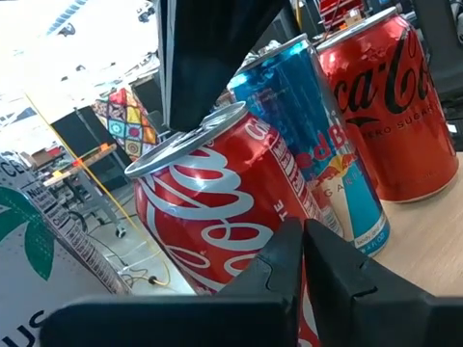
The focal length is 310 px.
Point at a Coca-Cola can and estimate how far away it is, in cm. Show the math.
Position in the image: (223, 212)
Endpoints: (157, 239), (286, 149)
Apparent size = sqrt((286 - 157)^2 + (239 - 149)^2) = 157 px
Actual size ≈ 5.6 cm
Depth = focal length * actual size / apparent size = 310 * 5.6 / 157 = 11.1 cm
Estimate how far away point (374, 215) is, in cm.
19.0
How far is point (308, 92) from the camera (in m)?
0.156
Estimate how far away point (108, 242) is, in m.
3.665
